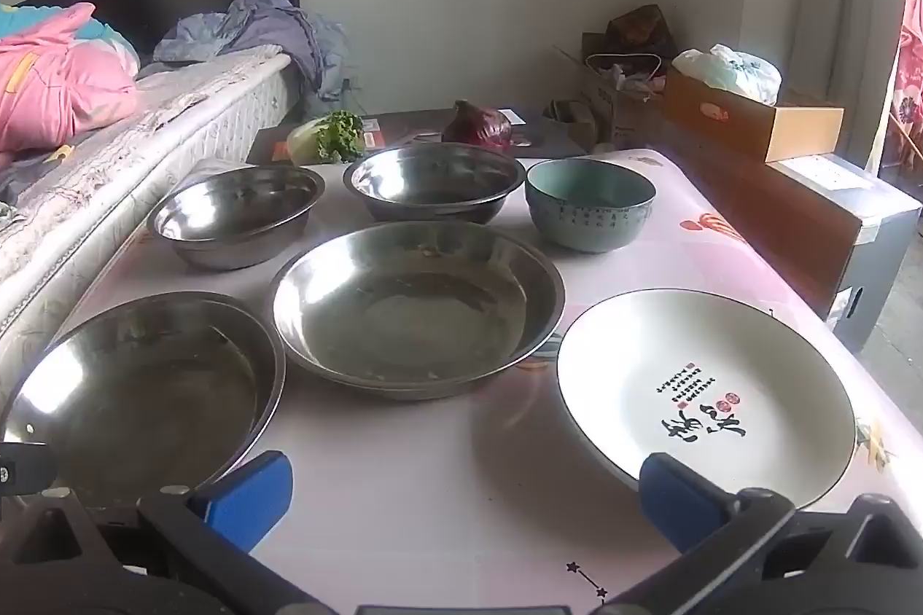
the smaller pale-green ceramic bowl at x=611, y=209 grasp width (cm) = 10.1
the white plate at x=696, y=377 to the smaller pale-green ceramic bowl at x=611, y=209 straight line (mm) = 152
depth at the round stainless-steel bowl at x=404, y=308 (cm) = 38.7
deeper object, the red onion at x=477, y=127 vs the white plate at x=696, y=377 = red onion
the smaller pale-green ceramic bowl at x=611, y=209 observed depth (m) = 0.404
